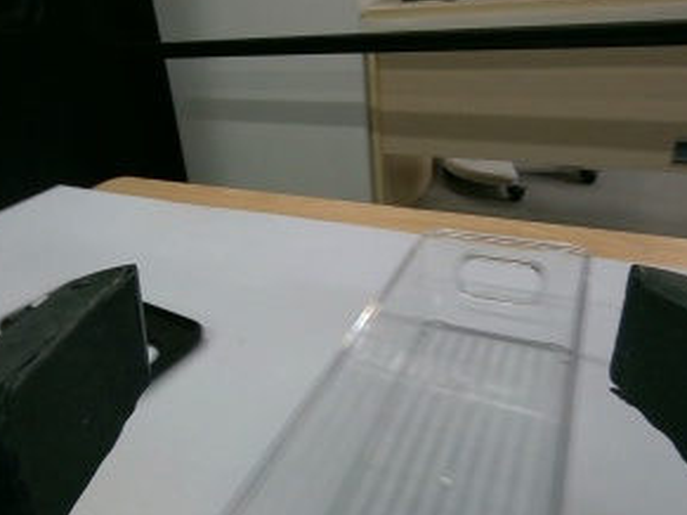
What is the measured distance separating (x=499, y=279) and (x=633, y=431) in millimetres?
157

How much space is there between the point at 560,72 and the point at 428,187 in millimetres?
892

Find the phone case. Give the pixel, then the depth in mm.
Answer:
(168, 329), 379 mm

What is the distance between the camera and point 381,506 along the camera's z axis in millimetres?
243

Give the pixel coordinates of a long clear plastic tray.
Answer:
[459,405]

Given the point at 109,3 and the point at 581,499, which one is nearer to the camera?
the point at 581,499

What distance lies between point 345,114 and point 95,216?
1.11 m

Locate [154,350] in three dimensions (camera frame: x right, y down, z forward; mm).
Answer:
(-134, 66, 360)

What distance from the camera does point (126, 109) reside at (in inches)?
61.83

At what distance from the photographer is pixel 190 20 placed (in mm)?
1636

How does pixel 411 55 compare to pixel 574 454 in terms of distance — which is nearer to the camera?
pixel 574 454

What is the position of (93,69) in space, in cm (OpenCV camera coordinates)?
(-75.6, -56.7, 151.9)

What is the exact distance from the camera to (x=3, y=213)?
24.64 inches

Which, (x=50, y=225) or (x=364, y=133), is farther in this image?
(x=364, y=133)

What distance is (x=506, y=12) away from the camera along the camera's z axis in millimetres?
1250

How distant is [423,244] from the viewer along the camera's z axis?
0.32m

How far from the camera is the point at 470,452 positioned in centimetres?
26.6

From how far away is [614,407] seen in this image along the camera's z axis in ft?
0.94

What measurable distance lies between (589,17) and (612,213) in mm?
856
